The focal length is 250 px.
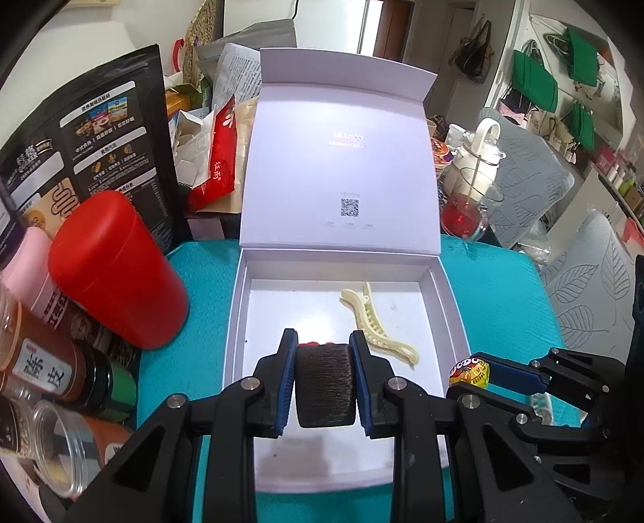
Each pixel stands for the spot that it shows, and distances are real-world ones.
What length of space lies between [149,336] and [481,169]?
22.39 inches

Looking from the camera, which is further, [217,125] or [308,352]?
[217,125]

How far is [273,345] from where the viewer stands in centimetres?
24.3

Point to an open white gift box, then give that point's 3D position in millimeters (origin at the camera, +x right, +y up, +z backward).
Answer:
(238, 322), at (-78, -47, -221)

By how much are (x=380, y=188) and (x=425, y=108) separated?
3.02 metres

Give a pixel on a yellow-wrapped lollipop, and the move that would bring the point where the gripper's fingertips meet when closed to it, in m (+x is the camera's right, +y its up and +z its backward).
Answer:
(469,372), offset (0.088, -0.025, 0.012)

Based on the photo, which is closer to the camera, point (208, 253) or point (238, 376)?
point (238, 376)

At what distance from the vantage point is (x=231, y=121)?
24.8cm

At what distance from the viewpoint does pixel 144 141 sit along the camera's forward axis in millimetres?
175

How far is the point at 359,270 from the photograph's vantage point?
28.0 cm

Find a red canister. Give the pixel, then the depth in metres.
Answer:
(117, 270), 0.142 metres

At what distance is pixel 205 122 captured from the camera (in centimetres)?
25.0

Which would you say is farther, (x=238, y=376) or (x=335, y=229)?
(x=335, y=229)

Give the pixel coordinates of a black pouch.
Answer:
(85, 133)

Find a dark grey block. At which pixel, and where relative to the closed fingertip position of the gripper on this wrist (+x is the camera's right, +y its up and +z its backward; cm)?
(325, 386), offset (0.2, -1.1, 3.8)

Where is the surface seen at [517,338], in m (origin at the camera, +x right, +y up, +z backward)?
(0.291, -0.097, -0.270)

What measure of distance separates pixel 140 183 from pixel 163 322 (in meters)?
0.15

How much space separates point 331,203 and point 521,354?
339mm

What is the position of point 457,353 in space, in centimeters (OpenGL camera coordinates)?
(14.1, -8.4, -21.9)

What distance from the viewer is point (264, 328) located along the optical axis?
0.25 m

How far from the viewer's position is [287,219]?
0.804 feet

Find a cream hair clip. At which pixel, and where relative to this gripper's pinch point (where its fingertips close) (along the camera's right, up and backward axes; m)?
(378, 326), offset (0.062, -0.023, -0.123)

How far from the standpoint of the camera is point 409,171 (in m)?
0.26
